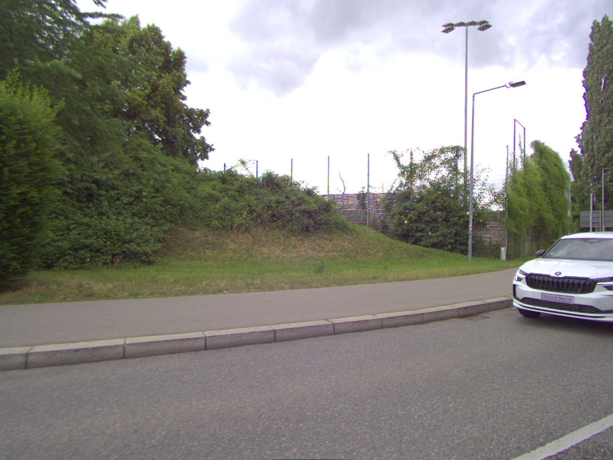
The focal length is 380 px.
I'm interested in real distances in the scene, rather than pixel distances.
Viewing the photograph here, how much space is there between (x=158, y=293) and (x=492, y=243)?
60.3 ft

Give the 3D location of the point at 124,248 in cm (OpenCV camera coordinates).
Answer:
(-626, 61, 1310)

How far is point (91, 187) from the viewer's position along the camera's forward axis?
13976mm

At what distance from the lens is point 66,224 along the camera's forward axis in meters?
12.6

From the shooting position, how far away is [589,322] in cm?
643

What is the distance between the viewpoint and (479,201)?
67.5ft

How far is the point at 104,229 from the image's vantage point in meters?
13.5

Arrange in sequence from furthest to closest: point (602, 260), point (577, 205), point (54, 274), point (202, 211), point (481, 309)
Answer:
point (577, 205)
point (202, 211)
point (54, 274)
point (481, 309)
point (602, 260)

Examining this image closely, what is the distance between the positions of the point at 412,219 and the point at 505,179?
17.5 ft

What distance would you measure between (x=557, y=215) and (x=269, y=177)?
26.7m

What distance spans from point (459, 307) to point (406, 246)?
11.7m

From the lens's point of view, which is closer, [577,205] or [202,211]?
[202,211]

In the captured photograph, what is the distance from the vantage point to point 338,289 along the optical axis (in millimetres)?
8577

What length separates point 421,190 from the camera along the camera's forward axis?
834 inches

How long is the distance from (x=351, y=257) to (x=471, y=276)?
6.36 m

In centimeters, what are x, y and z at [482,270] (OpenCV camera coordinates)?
(611, 134, 1299)

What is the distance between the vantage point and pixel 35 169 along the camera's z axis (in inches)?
314

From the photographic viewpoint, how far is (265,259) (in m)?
15.0

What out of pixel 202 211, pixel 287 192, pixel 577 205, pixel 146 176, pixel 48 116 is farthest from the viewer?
pixel 577 205

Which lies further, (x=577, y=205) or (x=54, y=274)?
(x=577, y=205)

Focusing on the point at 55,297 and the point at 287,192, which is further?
the point at 287,192

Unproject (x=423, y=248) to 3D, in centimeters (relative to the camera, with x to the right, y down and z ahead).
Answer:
(602, 90, 1919)

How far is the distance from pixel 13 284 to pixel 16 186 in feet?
6.34
